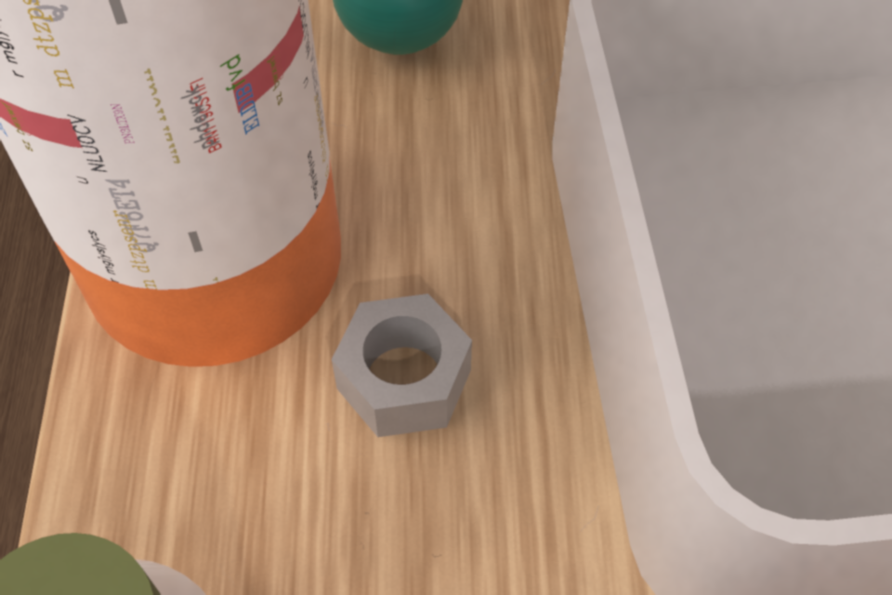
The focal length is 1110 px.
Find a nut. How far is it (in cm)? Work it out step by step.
Location: (395, 332)
Edges: (334, 374), (471, 355)
Size in the image = sqrt((471 - 334)^2 + (374 - 355)^2) = 138 px
True size ≈ 3.6 cm
Distance from the camera = focal length * true size / size in the image = 1110 * 3.6 / 138 = 29.0 cm
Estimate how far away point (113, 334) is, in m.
0.31
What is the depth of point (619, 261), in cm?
26.2
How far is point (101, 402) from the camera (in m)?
0.30
